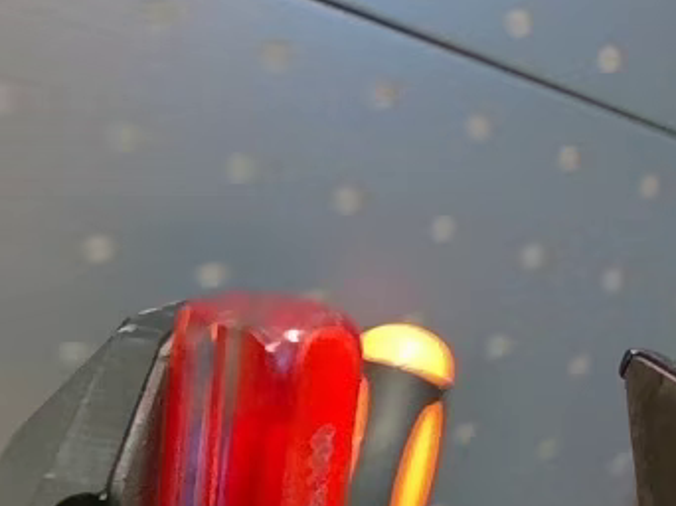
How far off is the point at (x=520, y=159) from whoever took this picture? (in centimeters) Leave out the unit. 18.3
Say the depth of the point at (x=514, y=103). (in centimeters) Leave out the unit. 18.0
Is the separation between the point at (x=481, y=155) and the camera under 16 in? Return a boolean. true
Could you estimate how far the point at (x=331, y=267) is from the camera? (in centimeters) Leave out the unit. 18.0
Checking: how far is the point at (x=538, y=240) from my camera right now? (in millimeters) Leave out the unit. 188
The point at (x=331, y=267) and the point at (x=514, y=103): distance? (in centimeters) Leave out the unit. 5.6
